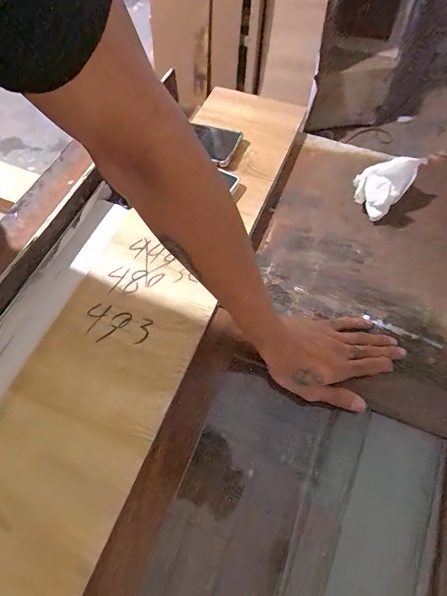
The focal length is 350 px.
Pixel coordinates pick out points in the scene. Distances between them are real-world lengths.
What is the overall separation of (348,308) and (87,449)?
36.1 centimetres

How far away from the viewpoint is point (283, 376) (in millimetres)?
400

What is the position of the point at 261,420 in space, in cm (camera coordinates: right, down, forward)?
(4.4, 14.4, 40.6)

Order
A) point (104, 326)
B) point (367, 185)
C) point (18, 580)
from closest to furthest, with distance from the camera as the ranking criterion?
point (18, 580)
point (104, 326)
point (367, 185)

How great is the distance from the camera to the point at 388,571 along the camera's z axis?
13.93 inches

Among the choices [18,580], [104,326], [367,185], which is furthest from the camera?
[367,185]

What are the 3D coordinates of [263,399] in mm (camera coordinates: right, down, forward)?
(47, 119, 406)

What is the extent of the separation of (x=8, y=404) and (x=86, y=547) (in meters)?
0.185

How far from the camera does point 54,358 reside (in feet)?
1.429

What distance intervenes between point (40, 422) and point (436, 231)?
1.950ft

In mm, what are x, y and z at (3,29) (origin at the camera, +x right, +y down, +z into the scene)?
(-120, -147, 189)

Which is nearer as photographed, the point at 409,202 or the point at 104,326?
the point at 104,326

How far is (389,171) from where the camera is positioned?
473mm

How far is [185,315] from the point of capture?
0.448 meters

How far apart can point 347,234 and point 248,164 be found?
207 millimetres

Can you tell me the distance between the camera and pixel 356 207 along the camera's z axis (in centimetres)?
52.5

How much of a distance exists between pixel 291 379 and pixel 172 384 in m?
0.137

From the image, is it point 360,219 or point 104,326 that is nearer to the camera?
point 104,326

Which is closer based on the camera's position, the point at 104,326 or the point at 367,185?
the point at 104,326

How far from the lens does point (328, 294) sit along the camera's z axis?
0.478 metres

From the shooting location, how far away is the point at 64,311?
0.456m

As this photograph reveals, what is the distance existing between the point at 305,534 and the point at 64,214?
509 mm

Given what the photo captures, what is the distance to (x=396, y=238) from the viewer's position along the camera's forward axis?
51.1 cm
